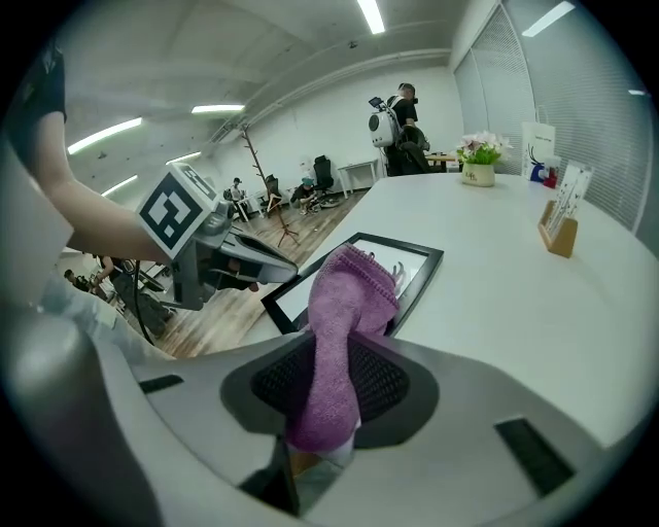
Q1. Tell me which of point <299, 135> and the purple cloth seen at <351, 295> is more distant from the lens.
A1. point <299, 135>

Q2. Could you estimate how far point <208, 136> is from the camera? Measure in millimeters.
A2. 3516 mm

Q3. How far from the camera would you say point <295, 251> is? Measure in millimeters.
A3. 2137 mm

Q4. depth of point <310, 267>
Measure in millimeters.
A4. 237 mm

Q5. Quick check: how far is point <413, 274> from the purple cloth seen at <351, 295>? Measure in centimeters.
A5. 9.7 cm

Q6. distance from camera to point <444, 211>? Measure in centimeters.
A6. 30.2 cm

